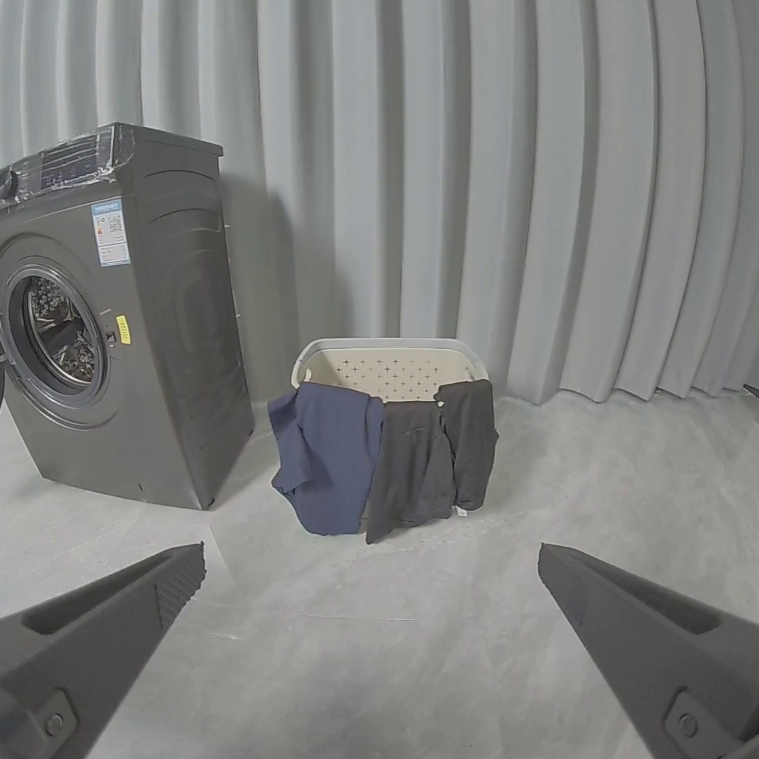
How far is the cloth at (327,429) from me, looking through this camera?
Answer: Roughly 0.65 meters
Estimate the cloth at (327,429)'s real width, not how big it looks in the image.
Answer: Roughly 0.18 meters
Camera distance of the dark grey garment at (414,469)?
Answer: Roughly 0.68 meters
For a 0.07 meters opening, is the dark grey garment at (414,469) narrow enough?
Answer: No
